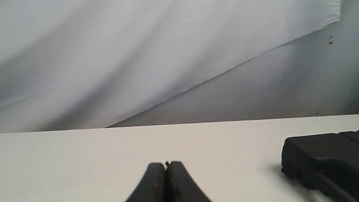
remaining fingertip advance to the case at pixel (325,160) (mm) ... 309
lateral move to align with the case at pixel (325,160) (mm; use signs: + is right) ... +247
